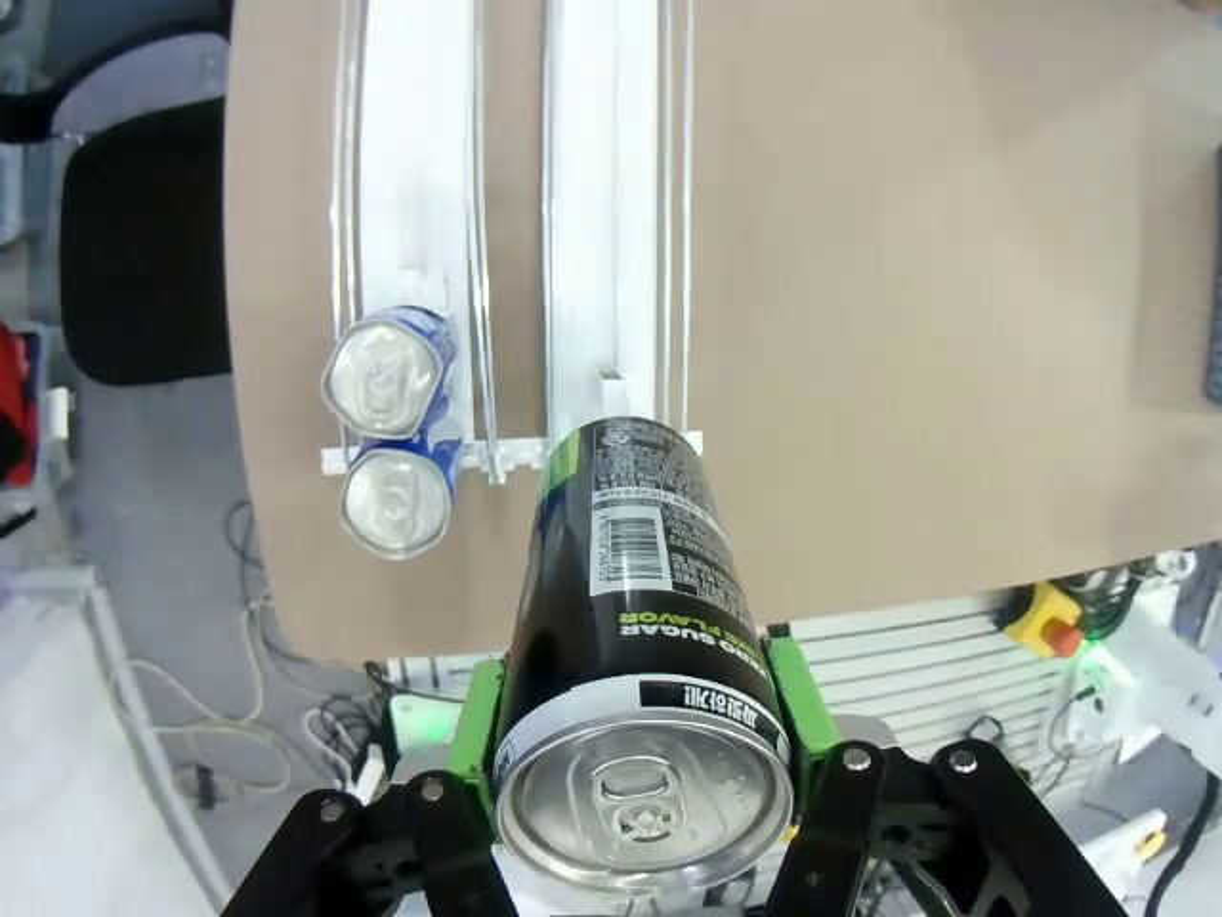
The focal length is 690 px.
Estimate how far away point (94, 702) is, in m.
1.249
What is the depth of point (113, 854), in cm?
117.4
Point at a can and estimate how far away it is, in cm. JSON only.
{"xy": [642, 744], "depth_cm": 10.7}
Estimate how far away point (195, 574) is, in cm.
132.2
